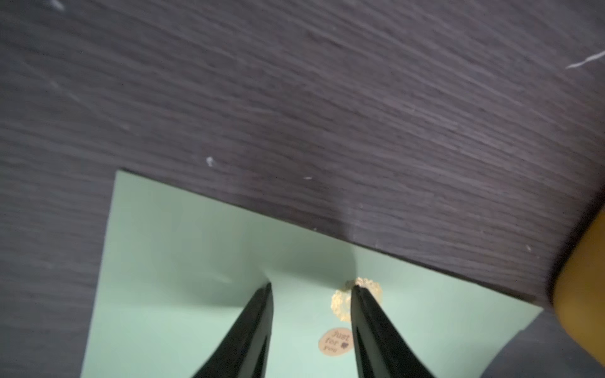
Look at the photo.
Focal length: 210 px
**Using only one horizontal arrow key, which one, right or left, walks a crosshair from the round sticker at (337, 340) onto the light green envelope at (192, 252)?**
left

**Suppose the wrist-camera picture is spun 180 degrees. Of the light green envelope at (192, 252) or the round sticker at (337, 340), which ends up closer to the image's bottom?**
the light green envelope

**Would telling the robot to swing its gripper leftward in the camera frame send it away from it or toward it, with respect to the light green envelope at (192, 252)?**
toward it

